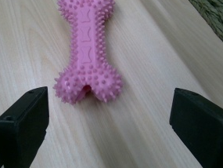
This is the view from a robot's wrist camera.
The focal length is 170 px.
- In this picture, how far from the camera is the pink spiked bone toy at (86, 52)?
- Around 14.6 centimeters.
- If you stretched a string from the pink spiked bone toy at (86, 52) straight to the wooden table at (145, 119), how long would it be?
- Around 7.9 centimeters.
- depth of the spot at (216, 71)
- Around 16.6 centimeters.
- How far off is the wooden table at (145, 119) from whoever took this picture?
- Around 15.6 centimeters.
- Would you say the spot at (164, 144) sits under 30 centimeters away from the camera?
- Yes.
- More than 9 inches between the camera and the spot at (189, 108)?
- No.
